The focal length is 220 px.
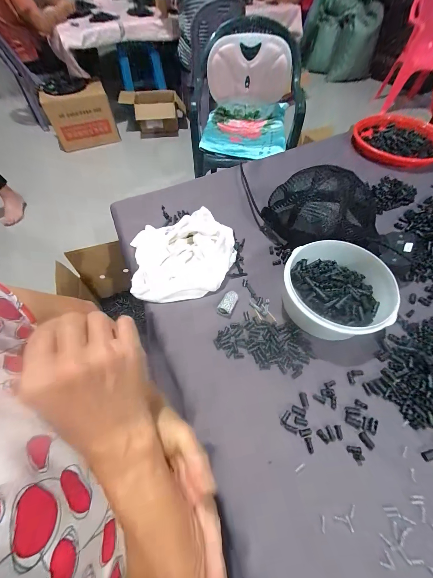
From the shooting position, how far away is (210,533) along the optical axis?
0.20 meters

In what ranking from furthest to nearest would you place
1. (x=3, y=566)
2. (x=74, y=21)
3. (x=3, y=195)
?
1. (x=74, y=21)
2. (x=3, y=195)
3. (x=3, y=566)

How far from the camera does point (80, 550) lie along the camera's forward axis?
15.2cm

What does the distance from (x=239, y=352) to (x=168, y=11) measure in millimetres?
2057

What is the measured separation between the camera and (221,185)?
1.854 feet

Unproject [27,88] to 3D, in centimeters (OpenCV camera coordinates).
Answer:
(-132.0, -139.8, 156.5)

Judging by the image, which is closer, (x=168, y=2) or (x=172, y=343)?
(x=172, y=343)

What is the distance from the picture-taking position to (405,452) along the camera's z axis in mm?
288

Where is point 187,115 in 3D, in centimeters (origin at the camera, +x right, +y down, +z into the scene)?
(-21.4, -130.2, 168.1)

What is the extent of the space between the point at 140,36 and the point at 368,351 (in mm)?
2256

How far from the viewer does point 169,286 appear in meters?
0.41

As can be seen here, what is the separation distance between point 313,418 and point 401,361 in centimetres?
16.5

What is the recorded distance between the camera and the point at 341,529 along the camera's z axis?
0.834 ft

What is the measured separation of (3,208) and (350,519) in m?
1.78

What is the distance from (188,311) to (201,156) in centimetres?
87.6

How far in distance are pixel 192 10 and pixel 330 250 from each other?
165.9 cm

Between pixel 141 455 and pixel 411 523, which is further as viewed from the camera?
pixel 411 523

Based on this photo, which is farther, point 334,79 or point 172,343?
point 334,79

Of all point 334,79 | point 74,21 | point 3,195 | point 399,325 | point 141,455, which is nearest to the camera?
point 141,455

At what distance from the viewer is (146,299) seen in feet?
1.34

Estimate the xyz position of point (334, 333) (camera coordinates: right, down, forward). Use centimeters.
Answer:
(18.9, 7.1, 36.1)

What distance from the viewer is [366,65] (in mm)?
1809

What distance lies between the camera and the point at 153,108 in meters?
1.59
